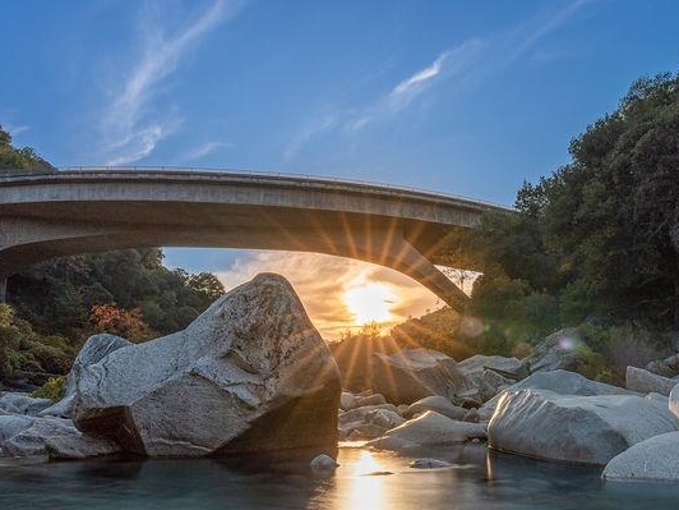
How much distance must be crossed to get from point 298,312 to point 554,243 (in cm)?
1372

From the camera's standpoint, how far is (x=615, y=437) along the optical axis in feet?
17.7

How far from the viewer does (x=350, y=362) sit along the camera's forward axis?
16.5 meters

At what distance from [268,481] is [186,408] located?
6.59 ft

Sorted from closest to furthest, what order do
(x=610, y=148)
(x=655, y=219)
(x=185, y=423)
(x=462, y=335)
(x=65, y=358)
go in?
(x=185, y=423) → (x=655, y=219) → (x=610, y=148) → (x=462, y=335) → (x=65, y=358)

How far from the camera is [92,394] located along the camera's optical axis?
7.34 m

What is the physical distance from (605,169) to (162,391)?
14.3 meters

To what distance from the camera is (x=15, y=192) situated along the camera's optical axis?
116 ft

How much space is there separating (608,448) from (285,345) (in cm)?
381

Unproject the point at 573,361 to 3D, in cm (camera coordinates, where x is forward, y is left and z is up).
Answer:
(1313, -524, -236)

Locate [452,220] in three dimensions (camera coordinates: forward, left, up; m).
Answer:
(34.83, -6.45, 1.89)

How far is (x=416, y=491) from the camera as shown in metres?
4.73

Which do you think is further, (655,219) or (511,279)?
(511,279)

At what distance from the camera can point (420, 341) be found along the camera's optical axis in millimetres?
21752

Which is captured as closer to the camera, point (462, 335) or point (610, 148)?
point (610, 148)

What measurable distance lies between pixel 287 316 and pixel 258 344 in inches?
20.1

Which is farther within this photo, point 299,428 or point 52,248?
point 52,248

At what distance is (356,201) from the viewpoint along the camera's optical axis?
35.2 metres

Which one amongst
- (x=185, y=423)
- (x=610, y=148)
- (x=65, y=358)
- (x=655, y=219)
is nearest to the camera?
(x=185, y=423)

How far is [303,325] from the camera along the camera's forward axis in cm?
767

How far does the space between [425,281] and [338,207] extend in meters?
6.43

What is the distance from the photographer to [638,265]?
1668cm

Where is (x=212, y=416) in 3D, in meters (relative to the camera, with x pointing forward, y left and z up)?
(7.11, 1.38, -1.81)
